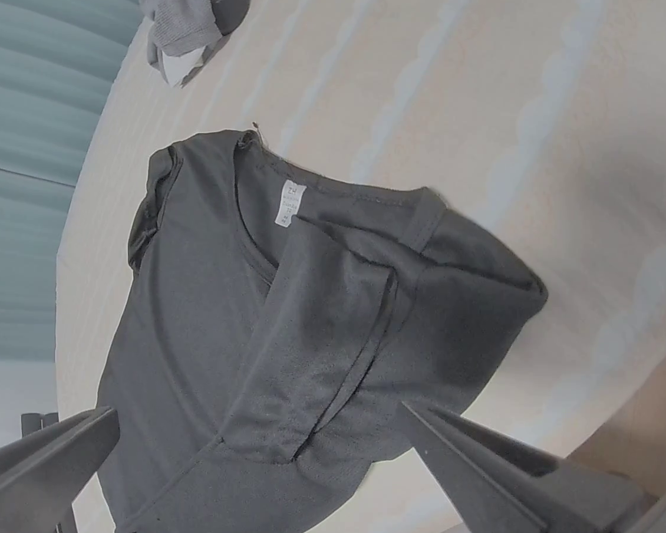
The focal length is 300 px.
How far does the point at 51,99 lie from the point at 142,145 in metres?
1.172

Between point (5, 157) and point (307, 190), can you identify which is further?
point (5, 157)

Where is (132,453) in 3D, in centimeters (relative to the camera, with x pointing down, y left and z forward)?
(25.3, 24.7, 30.6)

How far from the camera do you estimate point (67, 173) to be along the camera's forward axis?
3.744 ft

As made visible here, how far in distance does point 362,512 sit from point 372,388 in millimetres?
79

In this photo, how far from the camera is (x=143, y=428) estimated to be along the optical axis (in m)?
0.295

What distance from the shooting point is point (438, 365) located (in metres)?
0.138

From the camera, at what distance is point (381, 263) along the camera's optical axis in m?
0.158

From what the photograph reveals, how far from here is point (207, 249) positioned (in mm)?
261

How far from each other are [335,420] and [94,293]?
621 mm

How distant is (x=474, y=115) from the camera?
0.146 metres

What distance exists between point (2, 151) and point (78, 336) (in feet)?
3.985

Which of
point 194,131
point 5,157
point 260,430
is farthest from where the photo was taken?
point 5,157

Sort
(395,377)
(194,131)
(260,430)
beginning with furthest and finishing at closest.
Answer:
(194,131), (260,430), (395,377)

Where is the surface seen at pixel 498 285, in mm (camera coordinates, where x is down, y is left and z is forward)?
(8, -69, 125)

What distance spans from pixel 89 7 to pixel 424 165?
1.629m

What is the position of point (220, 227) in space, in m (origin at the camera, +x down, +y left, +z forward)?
(-0.034, 0.096, 0.250)

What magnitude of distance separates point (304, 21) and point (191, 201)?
0.687 ft

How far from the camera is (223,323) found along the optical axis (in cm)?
23.4

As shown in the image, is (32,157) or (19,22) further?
(32,157)

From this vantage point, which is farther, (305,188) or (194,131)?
(194,131)

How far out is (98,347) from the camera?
45.5 centimetres

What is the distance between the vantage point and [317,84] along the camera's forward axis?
215mm
